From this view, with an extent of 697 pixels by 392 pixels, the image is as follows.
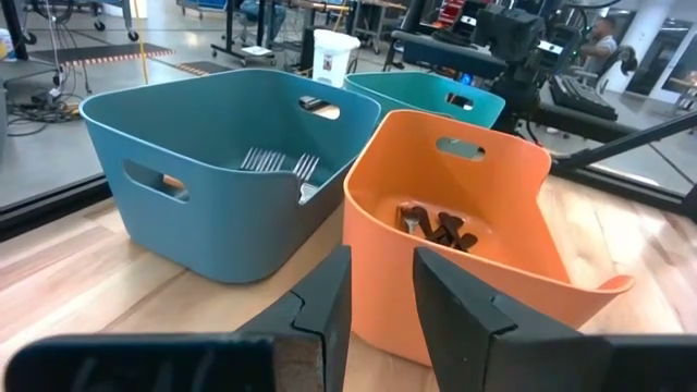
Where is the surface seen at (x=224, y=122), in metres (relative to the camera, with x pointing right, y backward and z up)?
(-0.156, -0.433, 0.095)

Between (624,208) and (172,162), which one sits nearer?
(172,162)

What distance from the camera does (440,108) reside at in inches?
27.42

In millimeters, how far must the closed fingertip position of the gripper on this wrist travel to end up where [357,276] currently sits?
123

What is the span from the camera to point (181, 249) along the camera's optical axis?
11.03 inches

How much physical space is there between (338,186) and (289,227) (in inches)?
3.94

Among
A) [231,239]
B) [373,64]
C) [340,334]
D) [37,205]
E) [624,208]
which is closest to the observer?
[340,334]

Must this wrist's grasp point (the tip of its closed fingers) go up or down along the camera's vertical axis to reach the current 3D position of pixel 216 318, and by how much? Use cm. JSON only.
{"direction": "down", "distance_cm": 7.0}

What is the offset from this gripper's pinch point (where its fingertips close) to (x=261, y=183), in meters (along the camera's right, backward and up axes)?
(-0.068, -0.117, 0.029)

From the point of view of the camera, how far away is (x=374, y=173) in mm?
367

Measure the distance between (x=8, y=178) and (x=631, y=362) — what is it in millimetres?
2381

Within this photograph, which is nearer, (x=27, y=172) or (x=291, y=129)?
(x=291, y=129)

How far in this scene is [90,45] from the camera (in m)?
3.84

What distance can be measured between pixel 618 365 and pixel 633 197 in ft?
2.61

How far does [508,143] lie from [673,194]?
49.9 cm

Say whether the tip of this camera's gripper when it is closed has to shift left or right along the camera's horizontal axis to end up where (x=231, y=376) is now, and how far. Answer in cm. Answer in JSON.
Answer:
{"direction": "left", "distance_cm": 2.2}

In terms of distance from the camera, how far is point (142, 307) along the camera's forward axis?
0.26m

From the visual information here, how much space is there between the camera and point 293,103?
1.556 feet

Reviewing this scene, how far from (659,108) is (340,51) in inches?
153.79

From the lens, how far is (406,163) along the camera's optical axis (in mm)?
448

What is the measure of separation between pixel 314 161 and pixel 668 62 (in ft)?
17.91

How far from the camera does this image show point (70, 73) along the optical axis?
118.73 inches

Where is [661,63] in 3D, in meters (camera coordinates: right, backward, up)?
(3.665, -4.128, 1.604)

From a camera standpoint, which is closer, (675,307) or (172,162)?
(172,162)

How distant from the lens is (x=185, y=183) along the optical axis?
0.756 feet

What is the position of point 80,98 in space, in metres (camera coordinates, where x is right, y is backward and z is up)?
(-2.055, -2.639, 0.763)

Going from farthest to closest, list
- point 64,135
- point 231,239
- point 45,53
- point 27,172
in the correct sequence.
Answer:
point 45,53
point 64,135
point 27,172
point 231,239
